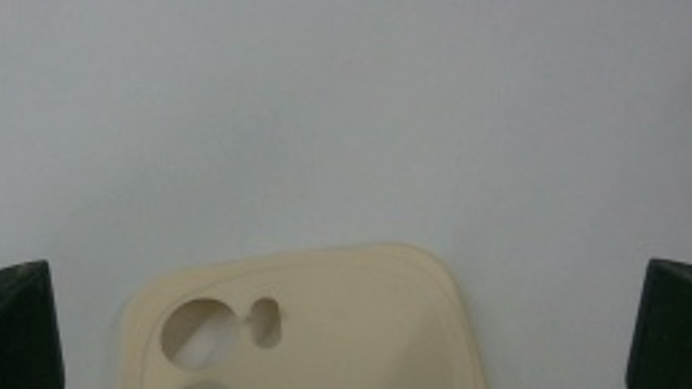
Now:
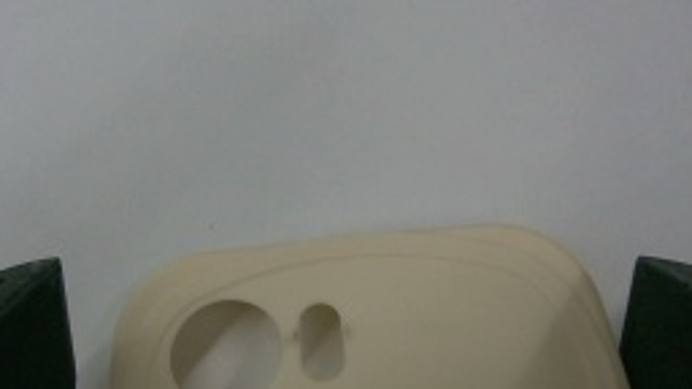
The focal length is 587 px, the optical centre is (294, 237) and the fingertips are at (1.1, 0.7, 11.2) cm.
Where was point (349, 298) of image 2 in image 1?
[286, 293]
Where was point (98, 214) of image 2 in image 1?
[108, 245]
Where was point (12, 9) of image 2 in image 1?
[38, 98]
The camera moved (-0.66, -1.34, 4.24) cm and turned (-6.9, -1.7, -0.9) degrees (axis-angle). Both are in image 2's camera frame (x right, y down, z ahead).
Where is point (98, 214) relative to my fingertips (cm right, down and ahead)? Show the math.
Match in image 1: (108, 245)
Lens distortion: small
With the camera's turn undone = (108, 245) rotated by (6.9, 1.7, 0.9) degrees = (126, 172)
Parallax in y = 172 - 214 = -42 px
Pixels from centre = 172 - 237 = -65 px
Depth = (focal length * move down - pixels from centre * move ahead) / parallax = (587 * (-1.34) - (-65) * 4.24) / (-42) = (-786.58 - (-275.6)) / (-42) = -510.98 / (-42) = 12.2 cm
Right of the camera = (x - centre x) * depth / focal length = (98 - 294) * 12.2 / 587 = -4.1 cm
Down from the camera = (y - centre y) * depth / focal length = (214 - 237) * 12.2 / 587 = -0.5 cm
Offset = (right, down, depth) - fingertips = (-4.1, -0.5, 12.2) - (1.1, 0.7, 11.2) = (-5.2, -1.2, 1.0) cm
Between the fingers? no
